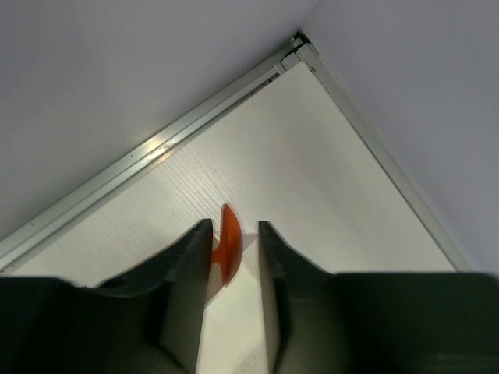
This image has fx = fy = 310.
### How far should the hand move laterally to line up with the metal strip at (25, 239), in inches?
That's 8.6 in left.

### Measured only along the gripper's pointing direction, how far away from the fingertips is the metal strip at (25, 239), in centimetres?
Looks like 7.3 cm.

